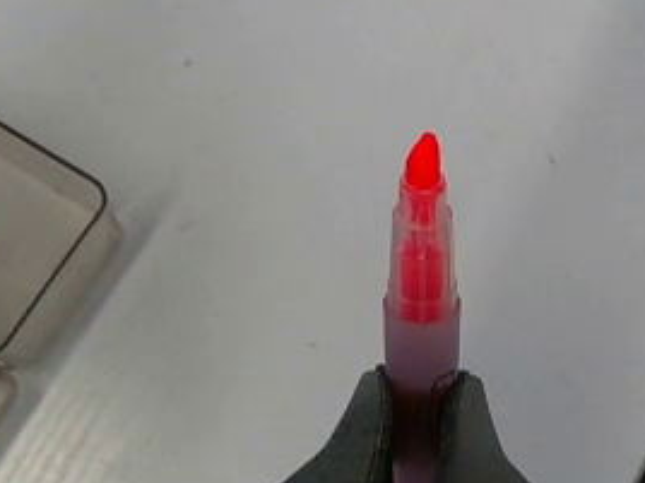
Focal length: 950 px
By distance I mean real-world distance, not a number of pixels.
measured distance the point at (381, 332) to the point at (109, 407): 122 millimeters.
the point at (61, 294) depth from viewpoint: 422 millimeters.
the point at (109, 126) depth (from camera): 442 millimeters.
